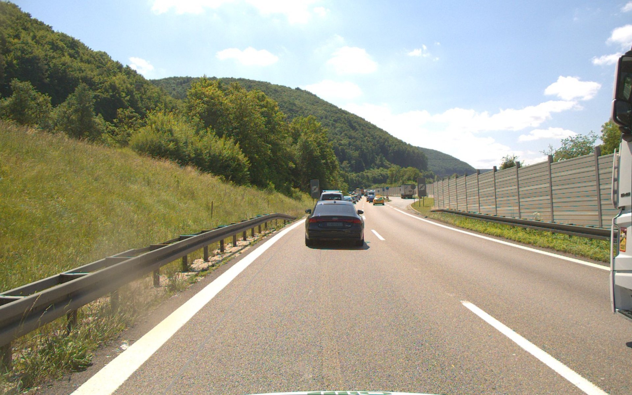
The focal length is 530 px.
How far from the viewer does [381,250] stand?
618 inches

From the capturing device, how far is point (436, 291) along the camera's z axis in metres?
8.78

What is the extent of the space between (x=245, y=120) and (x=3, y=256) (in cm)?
5536

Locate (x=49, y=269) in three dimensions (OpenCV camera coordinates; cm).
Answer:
(-425, 113, 833)

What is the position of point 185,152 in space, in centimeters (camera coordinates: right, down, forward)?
(-1331, -386, 5195)

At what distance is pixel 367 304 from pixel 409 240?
11.9 meters

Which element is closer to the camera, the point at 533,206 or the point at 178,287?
the point at 178,287

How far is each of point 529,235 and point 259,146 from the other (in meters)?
48.5

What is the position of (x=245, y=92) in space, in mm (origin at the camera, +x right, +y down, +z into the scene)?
(-9302, -11889, 65261)

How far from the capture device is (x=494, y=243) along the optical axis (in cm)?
1860

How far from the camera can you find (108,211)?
17.2 meters

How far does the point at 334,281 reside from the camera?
32.0ft

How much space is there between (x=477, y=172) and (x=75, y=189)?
24.9 m

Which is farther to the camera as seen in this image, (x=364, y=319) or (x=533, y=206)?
(x=533, y=206)

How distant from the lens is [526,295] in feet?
28.5

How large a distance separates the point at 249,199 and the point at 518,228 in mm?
22618

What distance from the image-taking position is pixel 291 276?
1038 centimetres

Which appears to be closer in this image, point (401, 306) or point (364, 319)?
point (364, 319)

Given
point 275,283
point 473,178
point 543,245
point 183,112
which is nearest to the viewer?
point 275,283

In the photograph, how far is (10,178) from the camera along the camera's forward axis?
574 inches

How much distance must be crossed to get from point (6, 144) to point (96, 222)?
446cm

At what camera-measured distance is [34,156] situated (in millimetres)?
17374

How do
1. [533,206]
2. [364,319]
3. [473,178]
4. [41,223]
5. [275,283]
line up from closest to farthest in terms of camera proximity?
1. [364,319]
2. [275,283]
3. [41,223]
4. [533,206]
5. [473,178]
